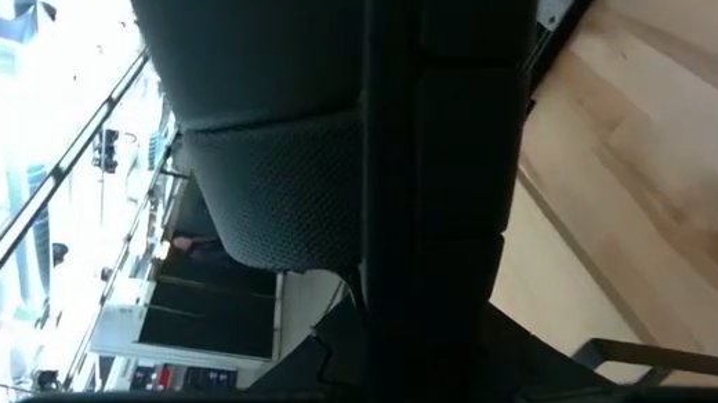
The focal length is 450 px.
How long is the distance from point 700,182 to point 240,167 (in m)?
0.382

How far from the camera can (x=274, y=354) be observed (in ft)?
17.567

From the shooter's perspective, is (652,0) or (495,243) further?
(652,0)

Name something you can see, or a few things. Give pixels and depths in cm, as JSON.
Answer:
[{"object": "textured sole", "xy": [280, 175], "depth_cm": 6.9}]

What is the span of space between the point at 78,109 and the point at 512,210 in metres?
4.456

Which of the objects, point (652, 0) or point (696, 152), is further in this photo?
point (652, 0)

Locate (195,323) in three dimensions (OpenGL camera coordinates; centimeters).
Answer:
(-194.1, -145.3, -525.9)

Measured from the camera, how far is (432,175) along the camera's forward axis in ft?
0.208

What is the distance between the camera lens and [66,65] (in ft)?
12.120

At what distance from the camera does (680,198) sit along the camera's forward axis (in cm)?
34.5

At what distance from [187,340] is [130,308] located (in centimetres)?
72.7

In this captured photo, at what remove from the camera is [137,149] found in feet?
15.757

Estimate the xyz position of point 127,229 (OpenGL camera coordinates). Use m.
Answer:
(-2.563, -0.317, -4.957)

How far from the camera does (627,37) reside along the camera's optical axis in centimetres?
43.5

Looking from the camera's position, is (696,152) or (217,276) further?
(217,276)

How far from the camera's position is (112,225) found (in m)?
4.743

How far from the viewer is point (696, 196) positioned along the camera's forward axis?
333 millimetres

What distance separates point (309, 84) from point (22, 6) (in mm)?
4180
